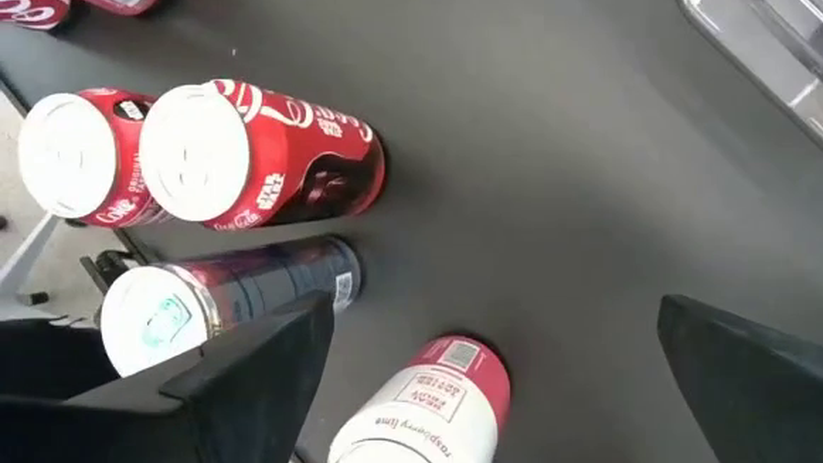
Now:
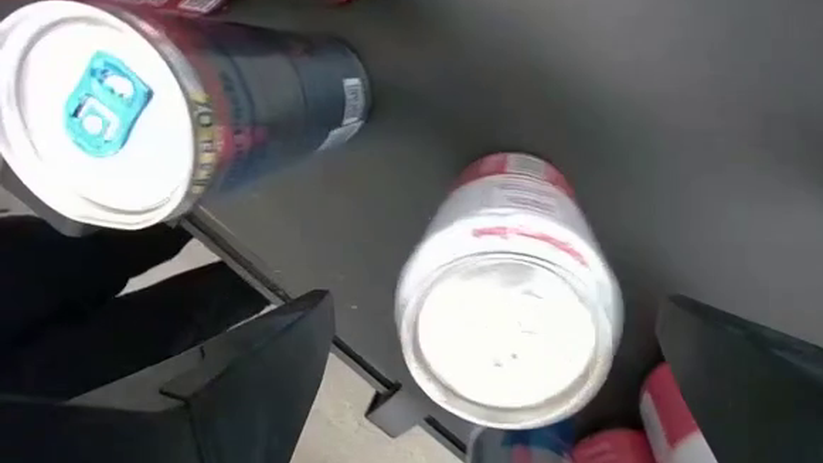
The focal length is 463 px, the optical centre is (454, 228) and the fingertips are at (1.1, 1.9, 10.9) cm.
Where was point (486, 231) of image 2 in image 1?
[384, 420]
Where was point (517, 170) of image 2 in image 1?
[446, 361]
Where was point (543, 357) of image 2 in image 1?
out of view
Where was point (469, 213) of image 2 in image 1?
[383, 400]
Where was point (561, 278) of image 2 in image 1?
out of view
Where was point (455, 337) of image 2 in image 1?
out of view
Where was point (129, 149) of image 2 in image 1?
[171, 346]
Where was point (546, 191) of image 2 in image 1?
[453, 386]
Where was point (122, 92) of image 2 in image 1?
[175, 315]
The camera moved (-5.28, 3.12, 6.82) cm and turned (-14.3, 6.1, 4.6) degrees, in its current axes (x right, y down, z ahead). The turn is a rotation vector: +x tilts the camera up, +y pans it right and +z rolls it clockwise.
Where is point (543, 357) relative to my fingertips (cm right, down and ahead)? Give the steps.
Match in image 1: out of view, so can't triangulate
Estimated depth ≈ 15.6 cm
Right of the camera = (x - centre x) × depth / focal length = (543 - 454) × 15.6 / 463 = 3.0 cm
Down from the camera = (y - centre y) × depth / focal length = (357 - 228) × 15.6 / 463 = 4.3 cm
From the fingertips = (right, down, depth) - fingertips = (3.0, 4.3, 15.6) - (1.1, 1.9, 10.9) = (1.9, 2.4, 4.7) cm
Between the fingers? no
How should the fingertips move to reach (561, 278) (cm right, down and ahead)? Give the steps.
Match in image 1: out of view, so can't triangulate
Estimated depth ≈ 14.7 cm
Right of the camera = (x - centre x) × depth / focal length = (561 - 454) × 14.7 / 463 = 3.4 cm
Down from the camera = (y - centre y) × depth / focal length = (278 - 228) × 14.7 / 463 = 1.6 cm
From the fingertips = (right, down, depth) - fingertips = (3.4, 1.6, 14.7) - (1.1, 1.9, 10.9) = (2.3, -0.3, 3.8) cm
Between the fingers? no
